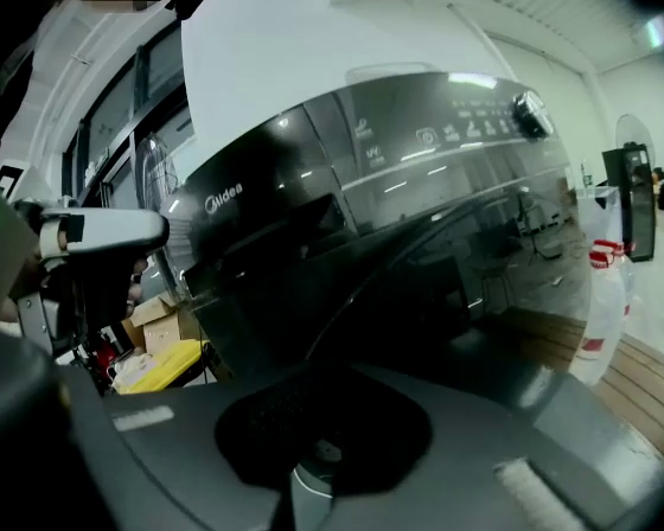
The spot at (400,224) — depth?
Around 0.138 m
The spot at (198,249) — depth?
Around 0.159 m
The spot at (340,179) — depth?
Around 0.137 m
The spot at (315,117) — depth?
Around 0.130 m
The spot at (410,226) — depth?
Around 0.138 m
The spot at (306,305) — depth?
Around 0.158 m
